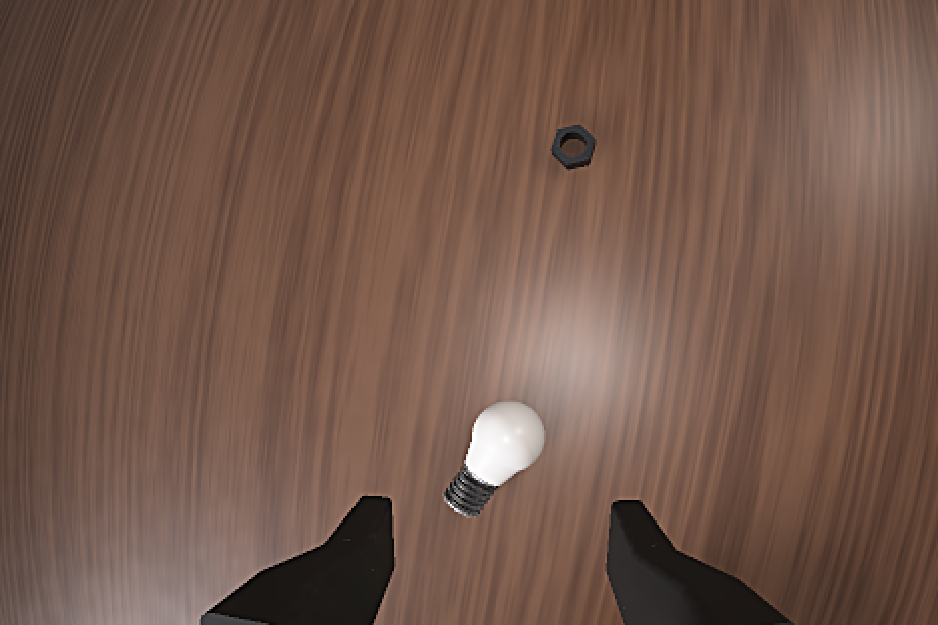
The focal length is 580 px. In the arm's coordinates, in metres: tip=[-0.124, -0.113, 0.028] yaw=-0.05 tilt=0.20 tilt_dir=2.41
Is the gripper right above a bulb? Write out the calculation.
Bulb: pixel (497, 455)
Going straight down, the gripper lands at: (532, 474)
Offset right in the picture ≈ -0.011 m
Offset up in the picture ≈ 0.013 m
Picture right, in the arm's axes = (cos(yaw), sin(yaw)) = (cos(-0.05), sin(-0.05)) = (0.999, -0.050)
Picture up, in the arm's axes = (-sin(yaw), cos(yaw)) = (0.050, 0.999)
Move = offset right * picture right + offset up * picture up = -0.011 * (0.999, -0.050) + 0.013 * (0.050, 0.999) = (-0.010, 0.014) m
Target = tip + move = (-0.124, -0.113) + (-0.010, 0.014) = (-0.134, -0.099) m
Length of the move = sqrt((-0.010)^2 + 0.014^2) = 0.017 m
Lined up (within 0.02 m)? 0.017 < 0.02, so yes
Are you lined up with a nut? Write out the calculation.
Nut: pixel (567, 135)
Going straight down, the gripper lands at: (532, 474)
Offset right in the picture ≈ 0.013 m
Offset up in the picture ≈ 0.141 m
Picture right, in the arm's axes = (cos(yaw), sin(yaw)) = (cos(-0.05), sin(-0.05)) = (0.999, -0.050)
Picture up, in the arm's axes = (-sin(yaw), cos(yaw)) = (0.050, 0.999)
Move = offset right * picture right + offset up * picture up = 0.013 * (0.999, -0.050) + 0.141 * (0.050, 0.999) = (0.020, 0.140) m
Target = tip + move = (-0.124, -0.113) + (0.020, 0.140) = (-0.104, 0.027) m
Length of the move = sqrt(0.020^2 + 0.140^2) = 0.141 m
Lined up (within 0.02 m)? 0.141 >= 0.02, so no
